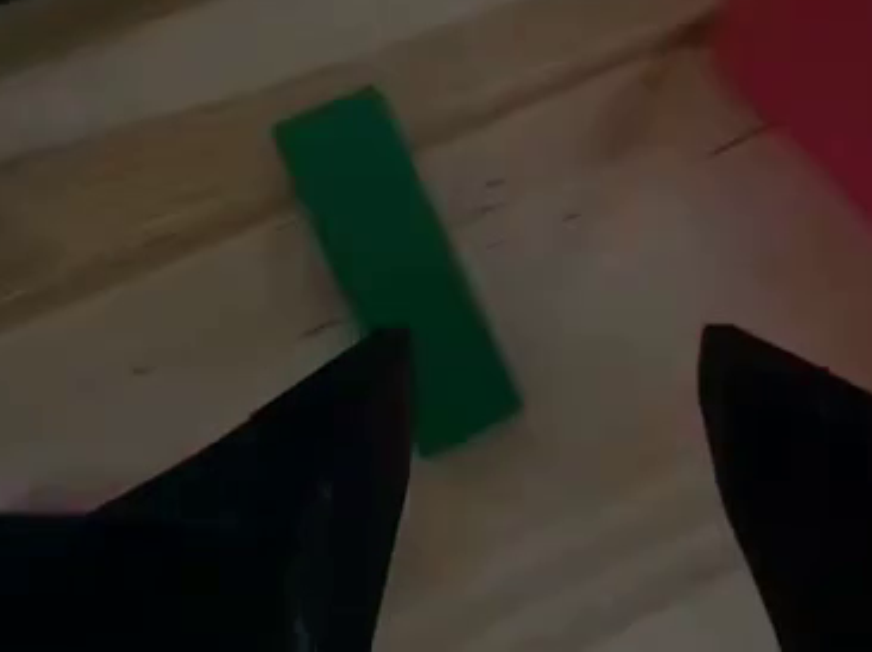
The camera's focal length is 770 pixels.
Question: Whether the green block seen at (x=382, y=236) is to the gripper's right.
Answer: No

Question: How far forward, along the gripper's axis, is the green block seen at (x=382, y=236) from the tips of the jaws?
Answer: Moving straight along its axis, the tool tip reaches the level of the green block seen at (x=382, y=236) after 0.048 m.

